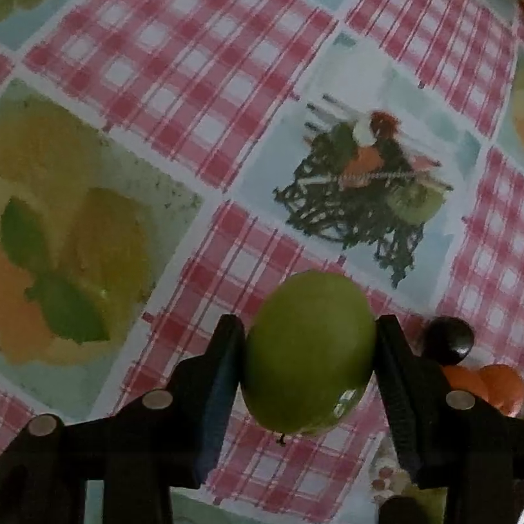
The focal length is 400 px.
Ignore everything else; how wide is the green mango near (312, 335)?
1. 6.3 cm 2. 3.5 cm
2

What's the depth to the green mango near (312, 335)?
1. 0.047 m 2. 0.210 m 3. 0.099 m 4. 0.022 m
3

